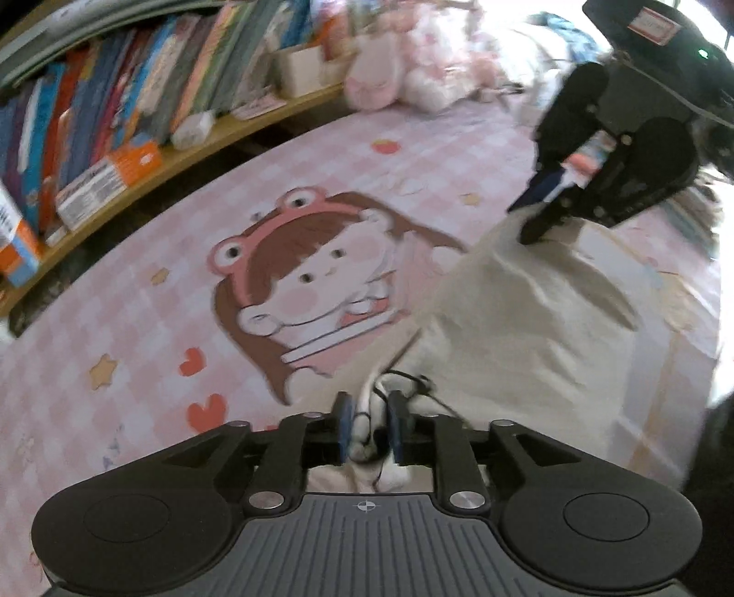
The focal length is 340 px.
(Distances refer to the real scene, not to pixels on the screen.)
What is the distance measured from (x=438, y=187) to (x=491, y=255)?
162 millimetres

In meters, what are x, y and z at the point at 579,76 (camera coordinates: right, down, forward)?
(0.152, -0.172, 0.164)

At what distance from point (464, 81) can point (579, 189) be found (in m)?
0.38

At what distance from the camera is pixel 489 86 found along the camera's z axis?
473 millimetres

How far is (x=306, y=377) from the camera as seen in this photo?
23.6cm

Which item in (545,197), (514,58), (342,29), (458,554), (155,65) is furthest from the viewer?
(514,58)

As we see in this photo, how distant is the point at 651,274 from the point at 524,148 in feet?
0.80

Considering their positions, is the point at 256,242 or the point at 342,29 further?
the point at 342,29

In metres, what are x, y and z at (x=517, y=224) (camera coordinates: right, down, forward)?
(0.108, -0.066, 0.225)

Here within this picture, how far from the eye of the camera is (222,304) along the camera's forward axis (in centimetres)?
27.2

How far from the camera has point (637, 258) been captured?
0.29 m

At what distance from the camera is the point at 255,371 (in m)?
0.24

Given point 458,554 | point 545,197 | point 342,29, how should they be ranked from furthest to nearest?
point 342,29, point 545,197, point 458,554

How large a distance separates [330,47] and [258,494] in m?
0.57

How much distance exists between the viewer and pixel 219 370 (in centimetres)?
24.0

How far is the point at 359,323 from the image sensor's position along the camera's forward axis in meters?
0.26

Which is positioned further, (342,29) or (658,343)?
(342,29)

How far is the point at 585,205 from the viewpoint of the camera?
0.575ft

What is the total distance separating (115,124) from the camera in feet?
0.94

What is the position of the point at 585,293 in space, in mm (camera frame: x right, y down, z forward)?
(170, -17, 228)

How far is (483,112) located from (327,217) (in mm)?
356

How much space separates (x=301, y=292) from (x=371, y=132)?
27.7cm
